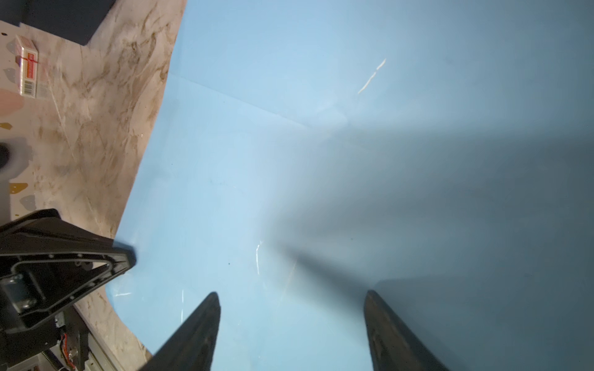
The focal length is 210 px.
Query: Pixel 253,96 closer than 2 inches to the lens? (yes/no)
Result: No
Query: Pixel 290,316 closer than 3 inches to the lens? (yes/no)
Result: No
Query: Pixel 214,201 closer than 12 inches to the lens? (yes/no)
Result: Yes
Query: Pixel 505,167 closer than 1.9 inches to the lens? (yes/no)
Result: No
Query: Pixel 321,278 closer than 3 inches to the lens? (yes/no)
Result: No
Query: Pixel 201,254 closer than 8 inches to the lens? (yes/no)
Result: Yes
